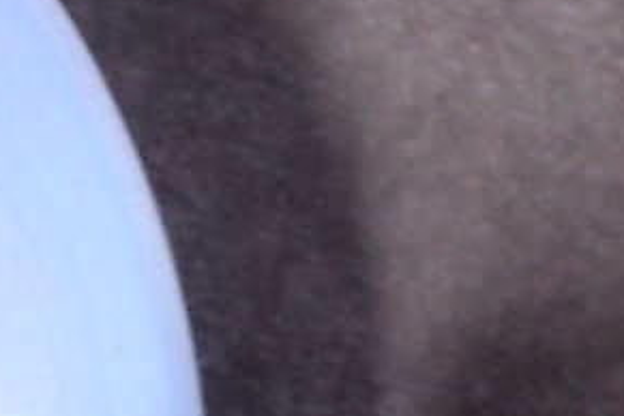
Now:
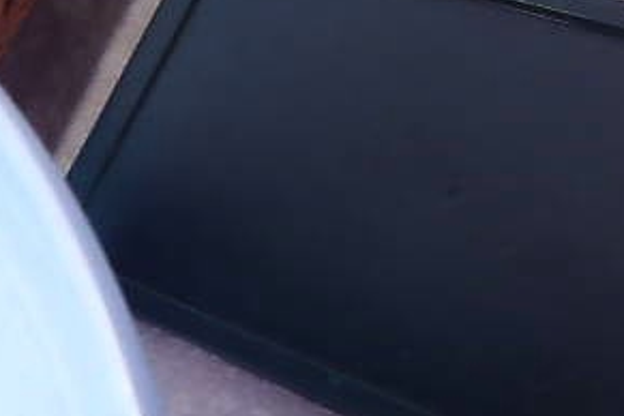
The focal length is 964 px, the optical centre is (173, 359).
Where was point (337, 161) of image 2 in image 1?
out of view
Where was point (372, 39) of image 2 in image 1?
out of view
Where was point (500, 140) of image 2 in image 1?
out of view
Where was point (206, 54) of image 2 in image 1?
out of view
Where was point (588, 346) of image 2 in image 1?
out of view
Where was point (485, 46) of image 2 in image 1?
out of view
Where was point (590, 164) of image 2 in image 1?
out of view
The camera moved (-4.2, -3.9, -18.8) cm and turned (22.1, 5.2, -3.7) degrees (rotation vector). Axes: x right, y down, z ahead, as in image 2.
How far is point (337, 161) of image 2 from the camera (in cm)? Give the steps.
Match in image 1: out of view, so can't triangulate
Depth by eye ~ 34.4 cm
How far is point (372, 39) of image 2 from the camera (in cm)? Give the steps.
Match in image 1: out of view, so can't triangulate
Depth by eye ~ 35.2 cm
